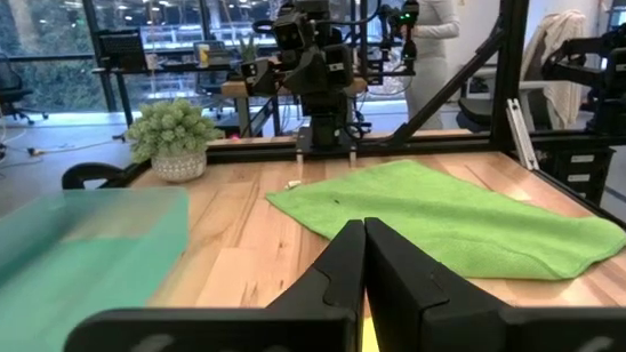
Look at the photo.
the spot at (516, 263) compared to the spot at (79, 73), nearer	The spot at (516, 263)
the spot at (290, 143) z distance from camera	767 mm
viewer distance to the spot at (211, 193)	599 mm
